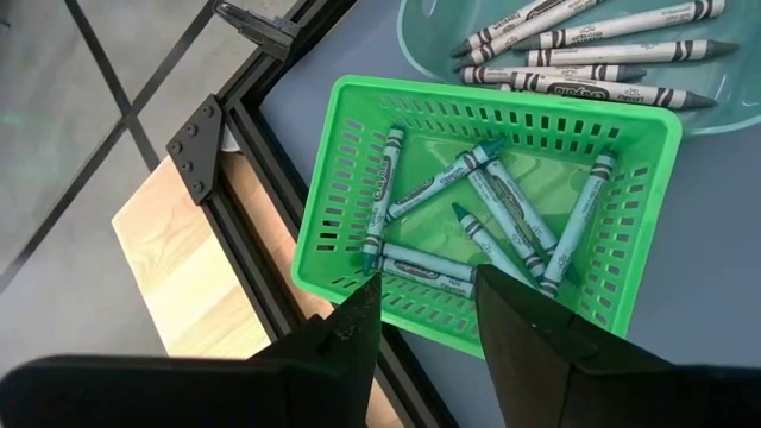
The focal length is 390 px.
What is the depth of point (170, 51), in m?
1.561
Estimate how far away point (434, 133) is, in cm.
23.2
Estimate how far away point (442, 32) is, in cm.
21.3
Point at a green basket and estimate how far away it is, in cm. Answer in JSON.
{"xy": [559, 130], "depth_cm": 17.9}
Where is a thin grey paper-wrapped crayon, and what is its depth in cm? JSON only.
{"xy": [384, 183], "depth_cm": 23.3}
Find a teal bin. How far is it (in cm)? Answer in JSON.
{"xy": [436, 23], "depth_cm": 20.6}
